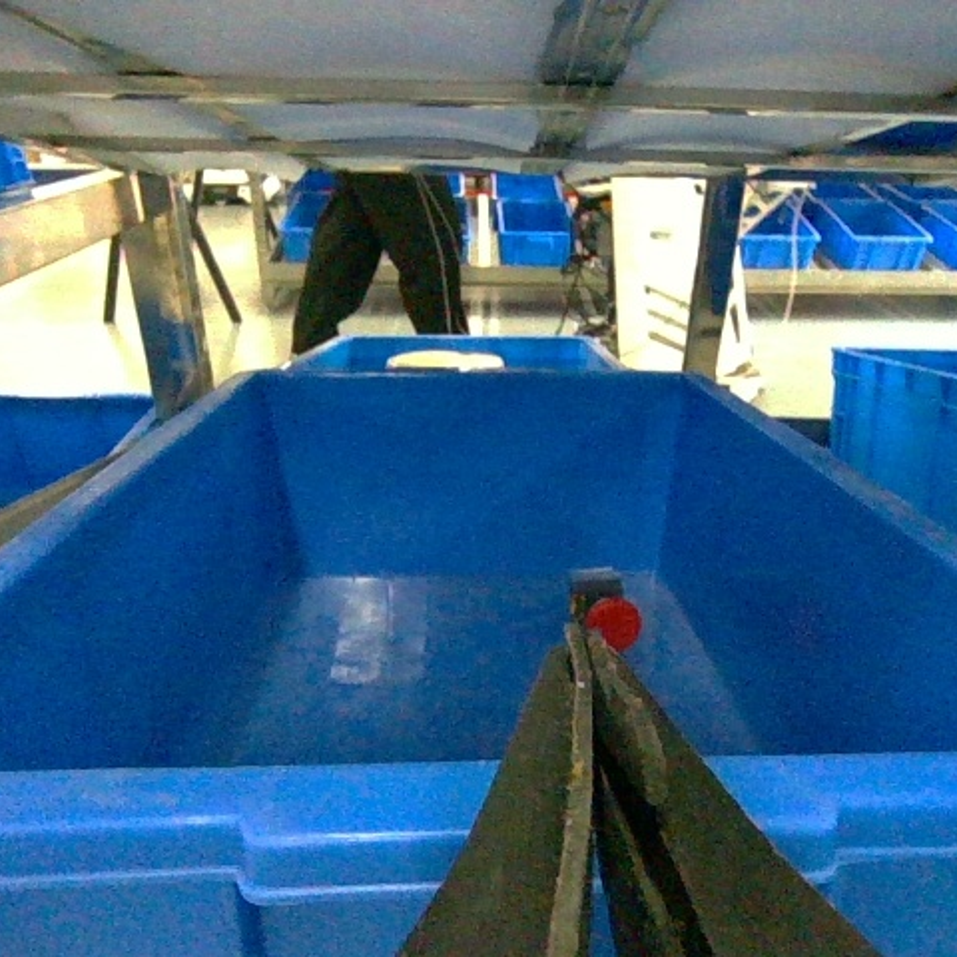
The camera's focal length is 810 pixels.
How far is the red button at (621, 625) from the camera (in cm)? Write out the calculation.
Actual span ≈ 3.5 cm
Edges: (596, 604), (636, 638)
Span in the image = √((636 − 596)² + (638 − 604)²) = 52 px
Distance from the camera = focal length × actual span ÷ span in the image = 810 × 3.5 ÷ 52 = 54.5 cm
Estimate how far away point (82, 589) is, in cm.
30.5
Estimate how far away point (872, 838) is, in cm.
17.0
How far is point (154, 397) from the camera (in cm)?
105.5
